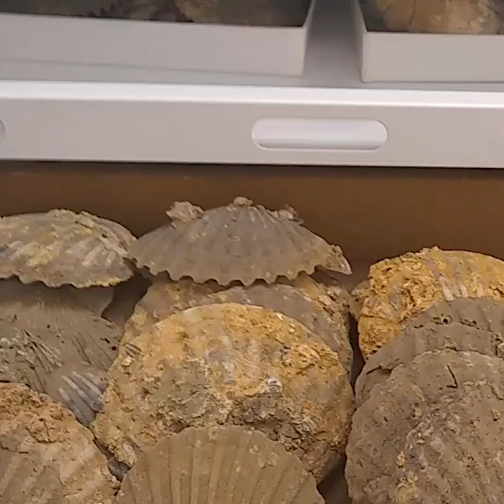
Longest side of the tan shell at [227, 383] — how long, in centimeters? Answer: about 12.5 centimeters
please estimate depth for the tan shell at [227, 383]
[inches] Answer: about 27.8 inches
